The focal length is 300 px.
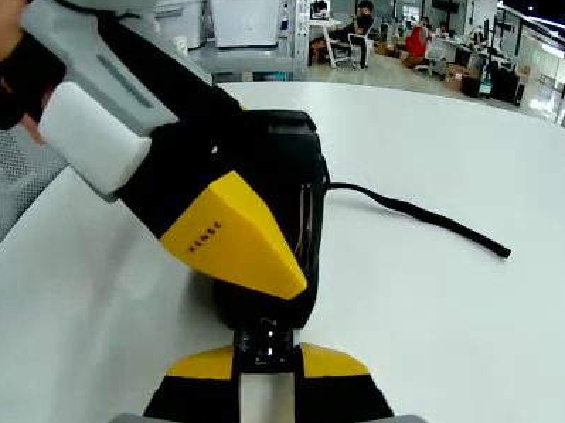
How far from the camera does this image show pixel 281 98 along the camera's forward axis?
0.419m

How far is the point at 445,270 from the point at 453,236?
38 mm

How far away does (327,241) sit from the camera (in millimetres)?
189

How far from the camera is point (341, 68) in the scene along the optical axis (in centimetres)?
382.7

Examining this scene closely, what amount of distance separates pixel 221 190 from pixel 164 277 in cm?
10.4

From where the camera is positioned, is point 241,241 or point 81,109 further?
point 241,241

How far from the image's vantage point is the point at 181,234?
81 mm

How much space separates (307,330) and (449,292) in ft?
0.294

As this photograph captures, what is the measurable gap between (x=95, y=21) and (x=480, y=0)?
6.602 m

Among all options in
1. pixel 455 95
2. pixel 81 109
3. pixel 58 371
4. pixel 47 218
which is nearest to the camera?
pixel 81 109

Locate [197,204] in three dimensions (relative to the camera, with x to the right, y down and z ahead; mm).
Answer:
(-23, -2, 79)

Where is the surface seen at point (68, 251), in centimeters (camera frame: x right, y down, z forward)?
(-15.0, 2.9, 17.1)

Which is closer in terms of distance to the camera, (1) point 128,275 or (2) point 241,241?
(2) point 241,241

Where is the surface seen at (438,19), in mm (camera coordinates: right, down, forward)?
(3161, -3815, 4467)

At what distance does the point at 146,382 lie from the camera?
0.111 meters

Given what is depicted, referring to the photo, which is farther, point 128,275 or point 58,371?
point 128,275

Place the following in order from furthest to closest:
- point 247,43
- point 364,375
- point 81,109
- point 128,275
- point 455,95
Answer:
point 455,95 → point 247,43 → point 128,275 → point 364,375 → point 81,109

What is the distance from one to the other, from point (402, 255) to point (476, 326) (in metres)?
0.067

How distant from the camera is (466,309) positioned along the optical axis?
5.71 inches

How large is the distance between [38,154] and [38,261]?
15.7 cm

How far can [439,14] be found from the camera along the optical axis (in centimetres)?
442.0

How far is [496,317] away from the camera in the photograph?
0.452 feet

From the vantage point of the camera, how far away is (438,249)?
0.184m
